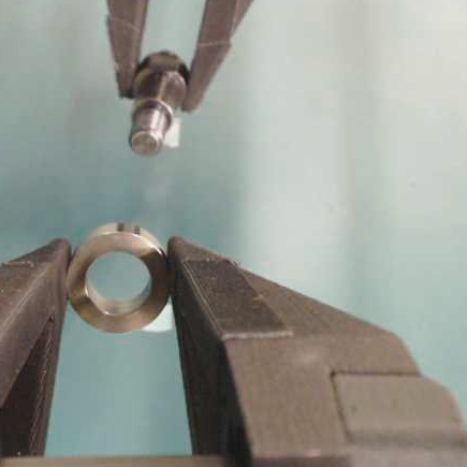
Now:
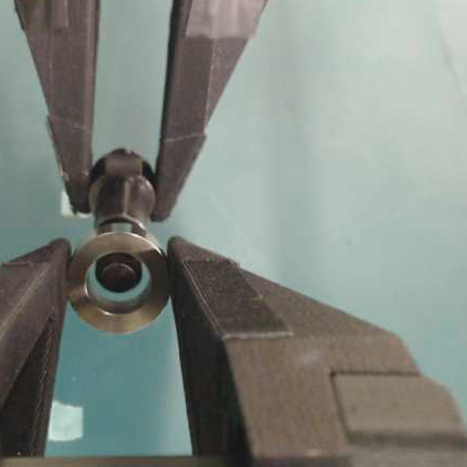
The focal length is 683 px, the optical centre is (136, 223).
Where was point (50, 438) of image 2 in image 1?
hidden
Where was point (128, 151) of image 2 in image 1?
[170, 54]
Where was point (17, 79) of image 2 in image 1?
[67, 18]
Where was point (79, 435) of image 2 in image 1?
hidden
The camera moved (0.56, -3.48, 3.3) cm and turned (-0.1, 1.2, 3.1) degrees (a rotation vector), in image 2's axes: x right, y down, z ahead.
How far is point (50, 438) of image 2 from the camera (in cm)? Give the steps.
Same point in image 1: hidden, so can't triangulate
Estimated depth ≈ 22.8 cm
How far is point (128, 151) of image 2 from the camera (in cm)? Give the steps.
Same point in image 1: (170, 54)
Lens distortion: small
Without the rotation = (170, 54) rotated by (0.1, -1.2, -3.1) degrees = (146, 52)
Disparity in y = 52 − 151 = -99 px
Pixels from centre = 52 − 223 = -171 px
Depth = (focal length × move down − pixels from centre × move ahead) / disparity = (683 × (-3.48) − (-171) × 3.3) / (-99) = (-2376.84 − (-564.3)) / (-99) = -1812.54 / (-99) = 18.3 cm
